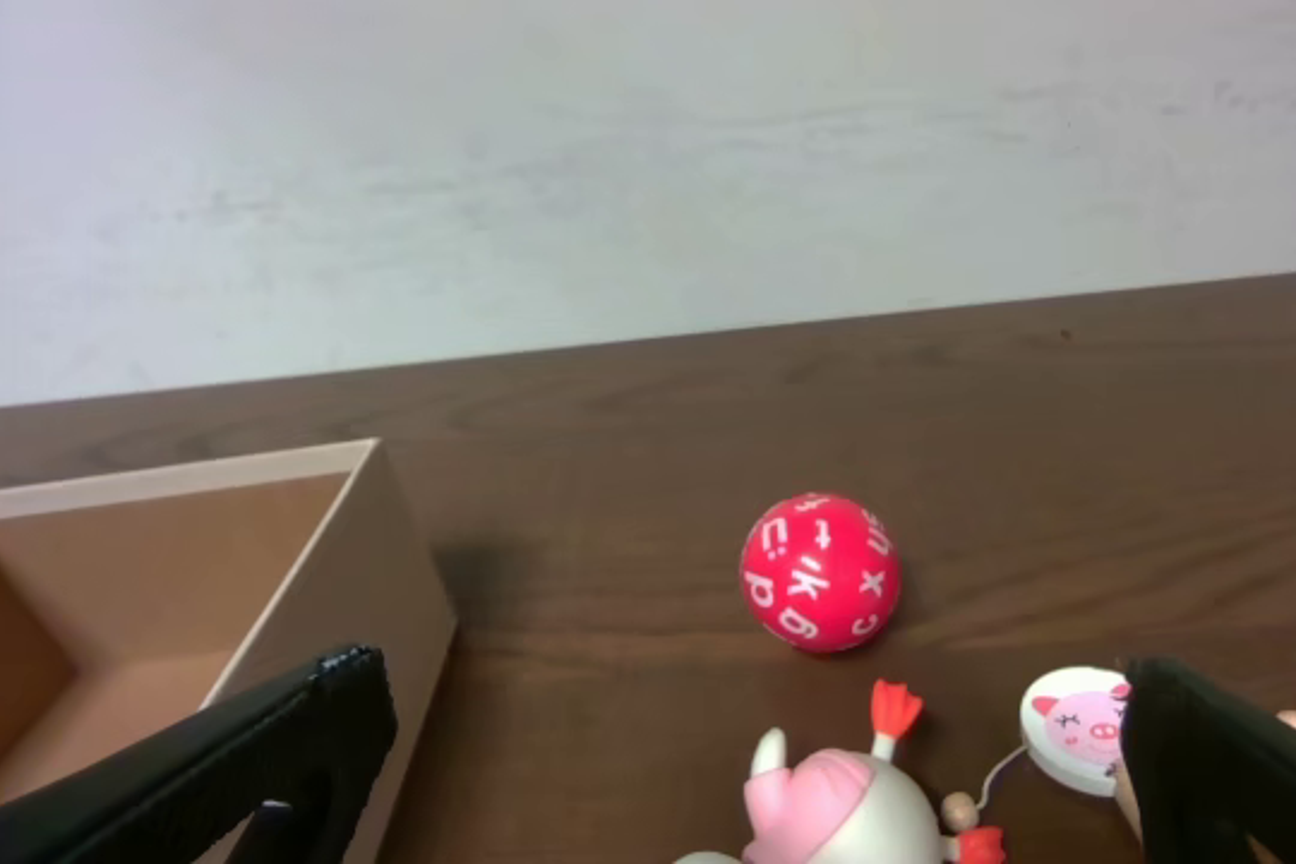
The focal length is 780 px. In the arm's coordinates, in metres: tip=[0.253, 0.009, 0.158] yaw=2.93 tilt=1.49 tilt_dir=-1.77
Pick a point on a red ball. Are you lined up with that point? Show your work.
Red ball: pixel (819, 555)
Spot straight below the gripper: below the picture
Gap right in the picture ≈ 0.009 m
Gap up in the picture ≈ 0.160 m
Picture right, in the arm's axes = (cos(yaw), sin(yaw)) = (cos(2.93), sin(2.93)) = (-0.978, 0.210)
Picture up, in the arm's axes = (-sin(yaw), cos(yaw)) = (-0.210, -0.978)
Move = gap right × picture right + gap up × picture up = 0.009 × (-0.978, 0.210) + 0.160 × (-0.210, -0.978) = (-0.042, -0.155) m
New position = tip + move = (0.253, 0.009) + (-0.042, -0.155) = (0.211, -0.146) m
Distance to move = √((-0.042)² + (-0.155)²) = 0.161 m
Lined up (within 0.02 m)? 0.161 ≥ 0.02, so no
